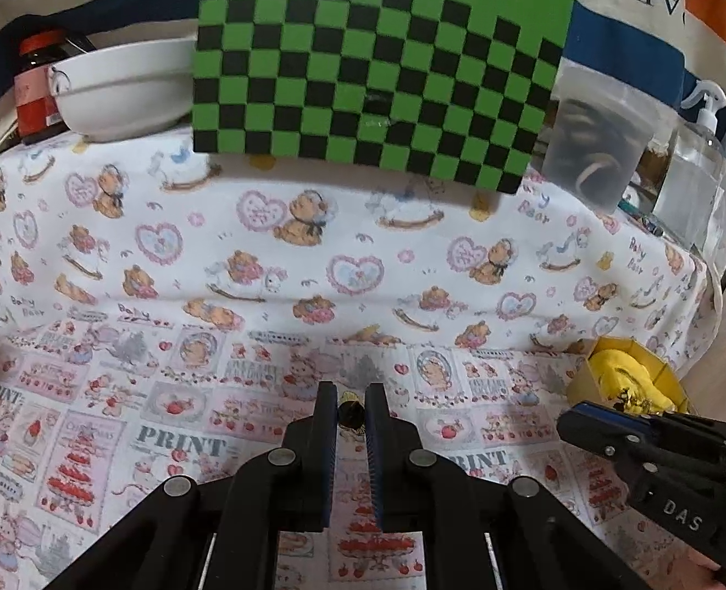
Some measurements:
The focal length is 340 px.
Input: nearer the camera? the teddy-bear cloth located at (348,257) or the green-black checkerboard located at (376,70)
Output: the green-black checkerboard
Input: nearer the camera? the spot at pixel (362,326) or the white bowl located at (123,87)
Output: the white bowl located at (123,87)
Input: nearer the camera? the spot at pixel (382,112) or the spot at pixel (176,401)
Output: the spot at pixel (382,112)
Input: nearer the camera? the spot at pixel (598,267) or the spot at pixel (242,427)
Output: the spot at pixel (242,427)
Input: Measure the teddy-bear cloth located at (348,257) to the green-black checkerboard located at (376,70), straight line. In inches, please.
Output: 4.5 inches
